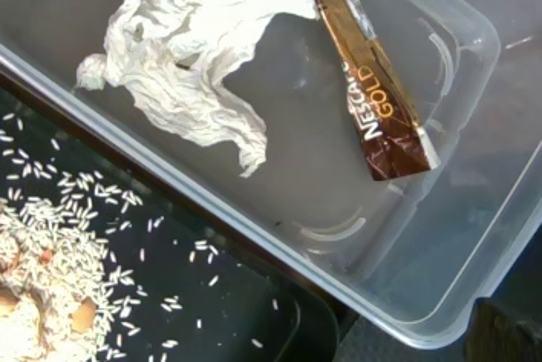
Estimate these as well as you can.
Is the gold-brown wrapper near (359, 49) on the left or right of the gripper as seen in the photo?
Right.
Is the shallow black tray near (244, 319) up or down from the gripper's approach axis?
Shift down.
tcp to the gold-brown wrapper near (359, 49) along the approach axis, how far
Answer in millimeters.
Something like 198 millimeters.
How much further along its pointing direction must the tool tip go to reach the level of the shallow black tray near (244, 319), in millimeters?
About 143 millimeters along the axis.
